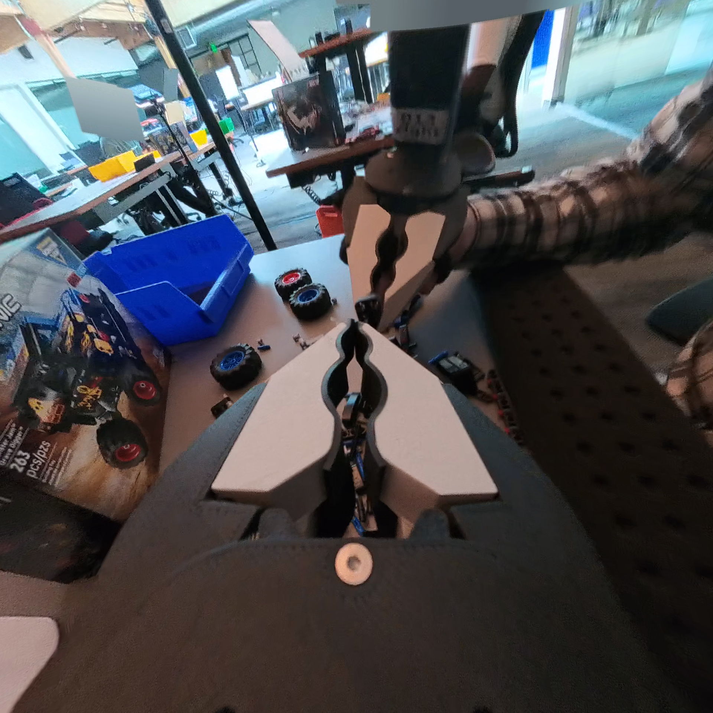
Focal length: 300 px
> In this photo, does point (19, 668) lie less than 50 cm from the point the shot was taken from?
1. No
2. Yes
2
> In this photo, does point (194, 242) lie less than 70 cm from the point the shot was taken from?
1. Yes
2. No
1
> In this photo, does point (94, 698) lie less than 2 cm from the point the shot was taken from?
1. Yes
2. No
2
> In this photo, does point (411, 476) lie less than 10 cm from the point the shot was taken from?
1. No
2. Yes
2
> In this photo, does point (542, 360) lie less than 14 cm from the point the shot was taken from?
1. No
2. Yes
1
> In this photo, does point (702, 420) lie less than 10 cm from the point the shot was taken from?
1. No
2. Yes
1
